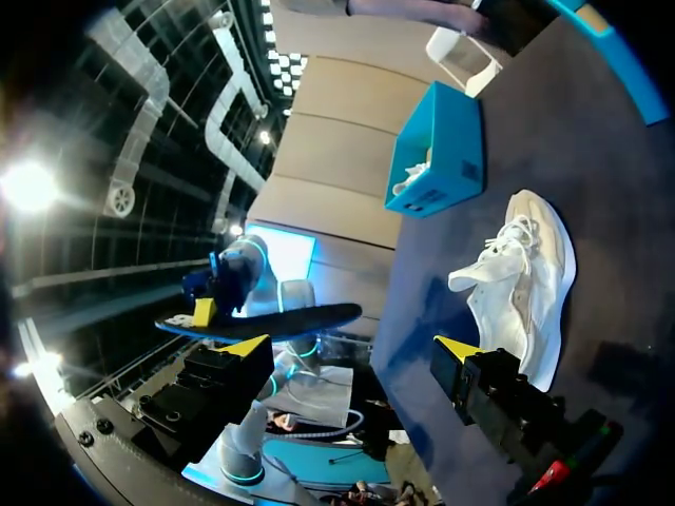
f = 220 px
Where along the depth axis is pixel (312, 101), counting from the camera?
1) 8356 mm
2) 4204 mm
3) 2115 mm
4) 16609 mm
3)
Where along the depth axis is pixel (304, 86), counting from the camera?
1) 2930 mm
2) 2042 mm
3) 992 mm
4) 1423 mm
2)
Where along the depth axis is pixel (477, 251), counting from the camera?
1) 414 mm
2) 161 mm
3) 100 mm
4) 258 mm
1)
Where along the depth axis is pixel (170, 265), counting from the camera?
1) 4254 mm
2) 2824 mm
1)
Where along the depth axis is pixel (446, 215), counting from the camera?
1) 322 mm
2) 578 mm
2)
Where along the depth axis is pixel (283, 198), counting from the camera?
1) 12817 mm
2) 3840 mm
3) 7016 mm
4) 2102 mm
4)
